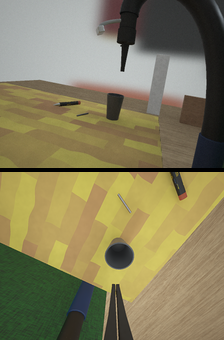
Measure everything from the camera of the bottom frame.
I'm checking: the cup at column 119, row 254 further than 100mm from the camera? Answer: Yep.
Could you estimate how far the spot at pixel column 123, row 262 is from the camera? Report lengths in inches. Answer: 11.3in.
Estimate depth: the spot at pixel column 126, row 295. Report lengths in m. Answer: 0.440m.
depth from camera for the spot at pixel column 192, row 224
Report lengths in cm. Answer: 32.3cm.
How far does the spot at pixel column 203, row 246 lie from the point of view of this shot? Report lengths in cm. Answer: 109.3cm.
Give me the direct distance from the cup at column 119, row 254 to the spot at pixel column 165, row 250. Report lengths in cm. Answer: 16.8cm.
